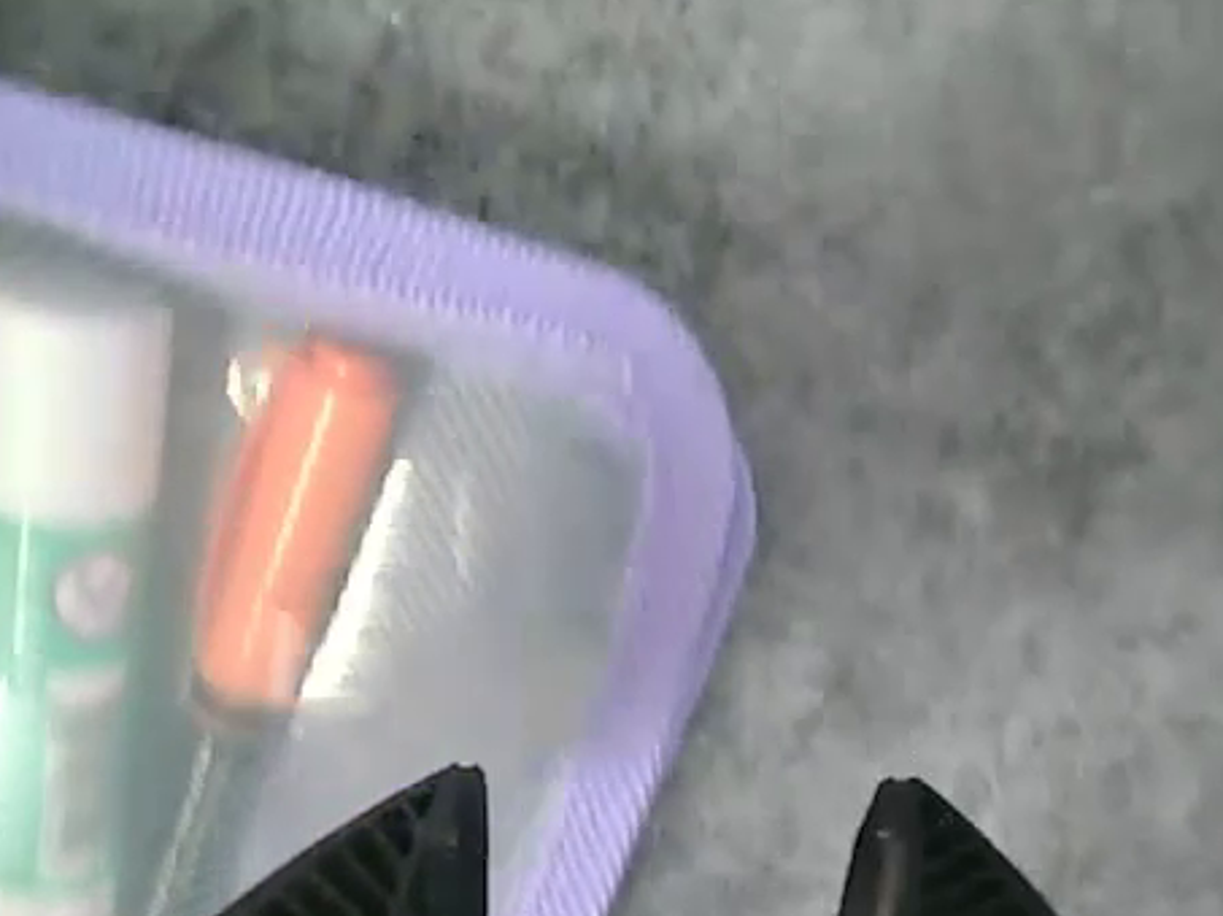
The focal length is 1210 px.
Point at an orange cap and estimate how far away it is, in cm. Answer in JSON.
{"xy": [301, 506], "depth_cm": 14.7}
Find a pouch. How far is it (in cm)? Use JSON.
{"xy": [646, 668], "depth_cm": 15.8}
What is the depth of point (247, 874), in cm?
17.5
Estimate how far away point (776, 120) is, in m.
0.129
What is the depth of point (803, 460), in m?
0.146
